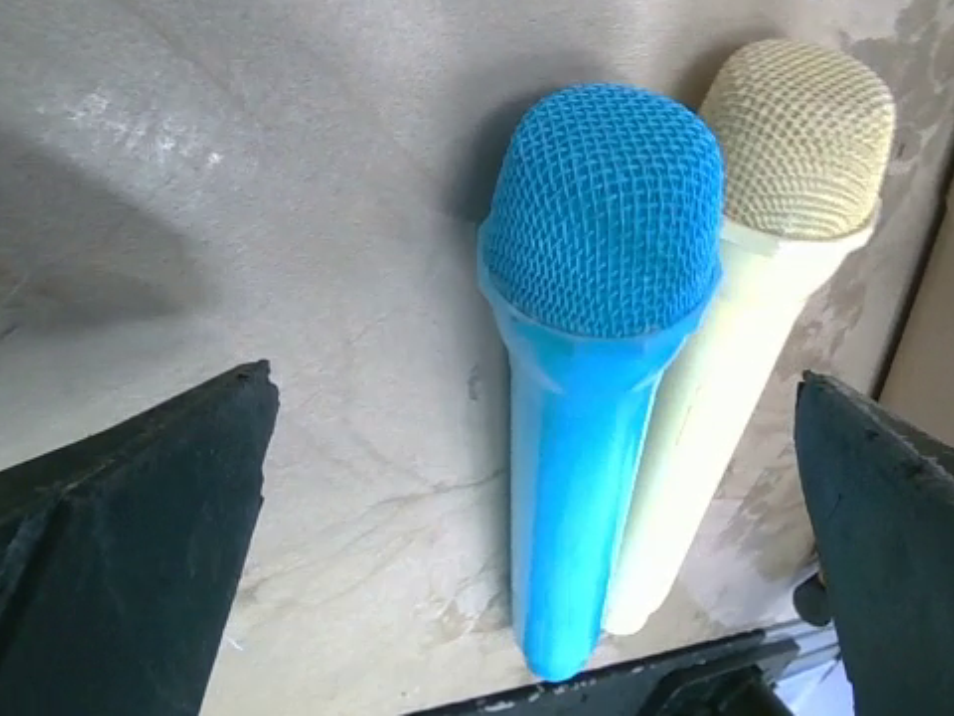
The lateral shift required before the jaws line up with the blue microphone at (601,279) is 1.2 centimeters to the right.
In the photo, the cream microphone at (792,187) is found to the right of the gripper.
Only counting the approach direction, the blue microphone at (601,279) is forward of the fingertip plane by 1.8 centimeters.
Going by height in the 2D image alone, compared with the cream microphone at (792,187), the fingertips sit lower.
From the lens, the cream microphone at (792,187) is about 18.1 centimeters away.
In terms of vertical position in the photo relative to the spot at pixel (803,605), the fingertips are further up.
